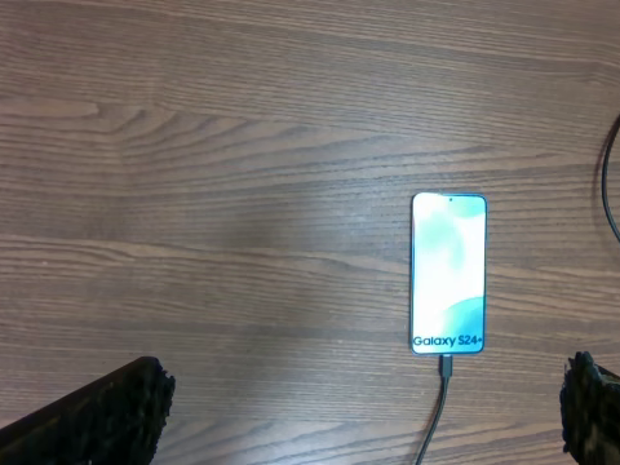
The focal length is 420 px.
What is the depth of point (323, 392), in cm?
40.6
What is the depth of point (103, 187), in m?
0.377
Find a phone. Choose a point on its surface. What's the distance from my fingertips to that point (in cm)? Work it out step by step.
Where the fingertips would meet: at (367, 381), depth ≈ 9.5 cm
Phone: at (446, 213), depth ≈ 41.5 cm
Forward = object depth − fingertip depth = 41.5 − 9.5 = 32.0 cm
Right of the fingertips ≈ 7.4 cm
Down from the fingertips ≈ -5.3 cm
Total distance = √(forward² + right² + down²) = √(32.0² + 7.4² + (-5.3)²) = 33.3 cm
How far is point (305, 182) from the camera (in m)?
0.402
